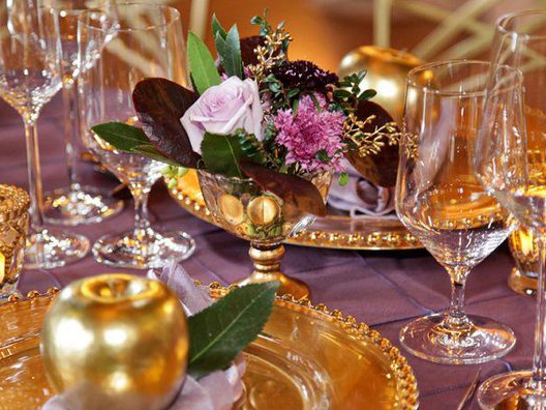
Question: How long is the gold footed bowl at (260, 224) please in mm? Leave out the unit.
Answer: 115

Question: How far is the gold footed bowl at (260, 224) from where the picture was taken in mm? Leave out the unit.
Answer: 1137

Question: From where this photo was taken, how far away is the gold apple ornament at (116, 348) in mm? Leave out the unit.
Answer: 887

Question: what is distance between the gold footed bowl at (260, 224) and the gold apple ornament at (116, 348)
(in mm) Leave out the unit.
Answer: 270

